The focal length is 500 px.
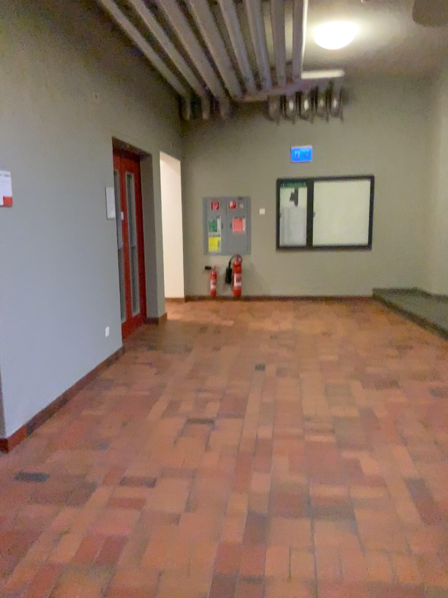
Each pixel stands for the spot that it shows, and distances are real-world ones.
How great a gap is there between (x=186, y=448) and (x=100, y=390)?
133 centimetres

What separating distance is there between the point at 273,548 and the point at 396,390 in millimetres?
2396

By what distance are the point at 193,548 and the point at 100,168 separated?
3.43 metres

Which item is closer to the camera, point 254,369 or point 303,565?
point 303,565

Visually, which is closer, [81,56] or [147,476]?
[147,476]

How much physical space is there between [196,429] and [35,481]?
108 centimetres

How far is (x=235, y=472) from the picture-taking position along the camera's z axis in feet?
9.31

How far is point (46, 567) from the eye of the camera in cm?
206

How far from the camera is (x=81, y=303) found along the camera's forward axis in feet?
13.7

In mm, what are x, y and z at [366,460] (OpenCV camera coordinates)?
(851, 995, 2955)

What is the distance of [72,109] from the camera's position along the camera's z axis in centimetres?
392

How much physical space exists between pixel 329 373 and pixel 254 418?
4.21 ft

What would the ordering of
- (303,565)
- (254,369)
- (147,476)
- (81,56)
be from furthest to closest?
1. (254,369)
2. (81,56)
3. (147,476)
4. (303,565)

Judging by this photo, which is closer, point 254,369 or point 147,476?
point 147,476

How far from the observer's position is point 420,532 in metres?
2.28

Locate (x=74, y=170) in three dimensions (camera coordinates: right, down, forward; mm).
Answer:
(-1183, -971, 3967)

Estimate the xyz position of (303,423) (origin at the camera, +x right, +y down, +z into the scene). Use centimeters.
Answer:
(57, 92, 352)

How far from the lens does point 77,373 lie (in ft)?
13.6

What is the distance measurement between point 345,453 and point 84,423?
1.80 metres

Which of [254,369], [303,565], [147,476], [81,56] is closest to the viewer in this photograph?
[303,565]

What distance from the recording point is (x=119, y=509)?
2473 millimetres

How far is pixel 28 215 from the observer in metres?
3.24

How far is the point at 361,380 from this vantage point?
443 centimetres
